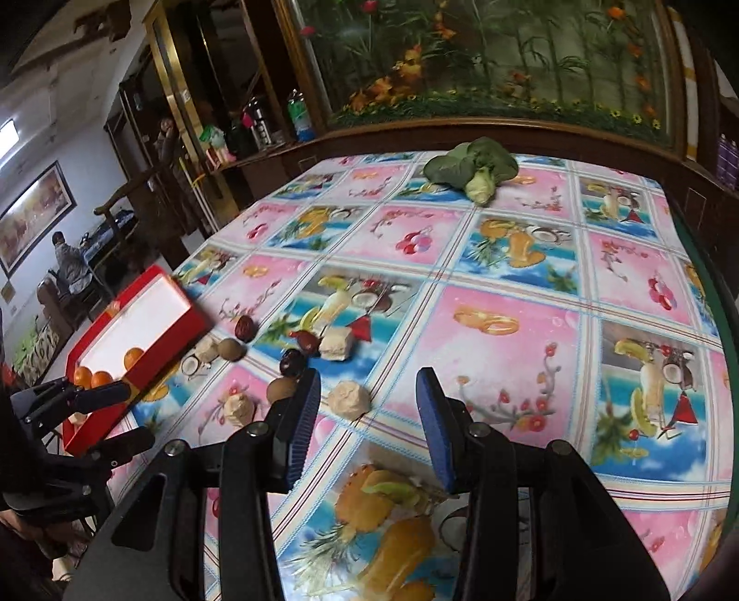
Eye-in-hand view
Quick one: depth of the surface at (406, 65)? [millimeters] That's 915 millimeters.
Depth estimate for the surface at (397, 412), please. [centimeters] Depth: 17.8 centimeters.
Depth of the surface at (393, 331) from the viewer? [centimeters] The depth is 22.9 centimeters.
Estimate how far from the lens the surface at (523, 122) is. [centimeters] The camera is 83.0 centimeters from the surface at (523, 122).
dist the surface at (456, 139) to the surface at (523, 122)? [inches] Straight line: 12.2 inches.
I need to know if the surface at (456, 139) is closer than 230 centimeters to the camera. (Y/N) Y
